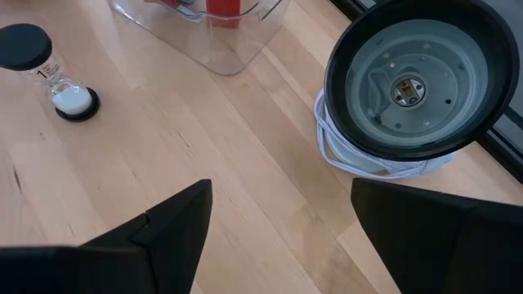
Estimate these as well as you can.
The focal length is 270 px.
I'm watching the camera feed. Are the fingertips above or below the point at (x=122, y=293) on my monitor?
above
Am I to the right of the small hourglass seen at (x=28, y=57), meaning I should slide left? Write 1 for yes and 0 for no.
1
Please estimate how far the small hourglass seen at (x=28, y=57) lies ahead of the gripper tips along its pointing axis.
13.5 centimetres
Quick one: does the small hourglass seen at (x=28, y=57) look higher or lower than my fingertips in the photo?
higher
